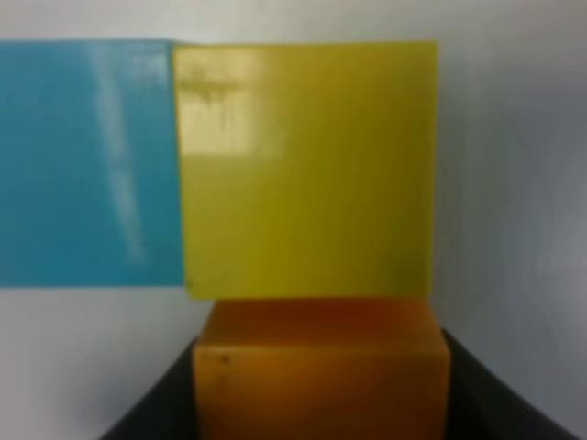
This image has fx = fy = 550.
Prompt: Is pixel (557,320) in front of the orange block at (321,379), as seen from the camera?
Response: nope

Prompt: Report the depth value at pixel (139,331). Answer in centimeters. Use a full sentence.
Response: Along the camera's viewing axis, pixel (139,331) is 13.5 centimeters out.

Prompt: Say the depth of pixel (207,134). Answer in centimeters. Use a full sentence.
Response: Seen from the camera, pixel (207,134) lies at a depth of 8.3 centimeters.

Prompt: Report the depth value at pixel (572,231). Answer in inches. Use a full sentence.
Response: Looking through the camera, pixel (572,231) is about 5.1 inches away.

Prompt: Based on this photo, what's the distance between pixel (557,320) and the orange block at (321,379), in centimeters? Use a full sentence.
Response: A straight line from pixel (557,320) to the orange block at (321,379) would be 7.0 centimeters long.

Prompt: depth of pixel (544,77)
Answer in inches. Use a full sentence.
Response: The z-distance from the camera to pixel (544,77) is 4.8 inches.

